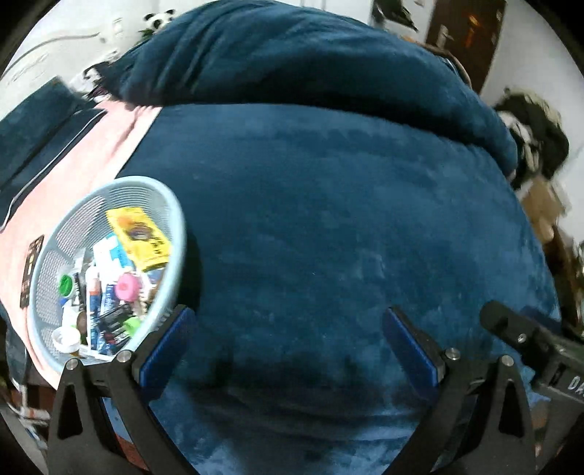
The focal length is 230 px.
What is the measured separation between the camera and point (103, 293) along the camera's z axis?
0.19 m

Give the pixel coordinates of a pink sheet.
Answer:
(73,164)

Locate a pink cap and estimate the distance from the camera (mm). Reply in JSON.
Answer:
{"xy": [127, 287], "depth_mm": 185}

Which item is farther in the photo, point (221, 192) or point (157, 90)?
point (157, 90)

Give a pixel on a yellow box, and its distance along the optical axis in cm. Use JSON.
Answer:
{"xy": [141, 236], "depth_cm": 22.2}

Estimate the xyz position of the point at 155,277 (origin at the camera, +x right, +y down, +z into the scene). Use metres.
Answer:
(-0.143, 0.036, 0.204)

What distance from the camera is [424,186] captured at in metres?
0.36

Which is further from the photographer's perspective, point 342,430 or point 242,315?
point 242,315

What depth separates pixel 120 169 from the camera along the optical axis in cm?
36.3

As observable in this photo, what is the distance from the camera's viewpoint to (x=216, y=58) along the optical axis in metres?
0.43

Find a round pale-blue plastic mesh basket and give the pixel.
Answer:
[175, 205]

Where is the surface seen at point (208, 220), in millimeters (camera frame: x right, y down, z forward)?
(-114, -32, 295)

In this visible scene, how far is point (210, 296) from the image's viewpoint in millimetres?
234

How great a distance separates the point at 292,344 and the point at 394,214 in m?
0.24

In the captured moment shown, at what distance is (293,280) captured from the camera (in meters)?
0.25

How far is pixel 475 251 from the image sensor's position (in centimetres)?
27.6

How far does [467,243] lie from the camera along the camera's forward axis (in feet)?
0.94

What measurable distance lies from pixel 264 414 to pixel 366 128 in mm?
572

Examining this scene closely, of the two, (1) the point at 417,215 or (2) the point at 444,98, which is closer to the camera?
(1) the point at 417,215

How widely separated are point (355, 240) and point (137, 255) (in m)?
0.26

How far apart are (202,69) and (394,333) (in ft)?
2.37
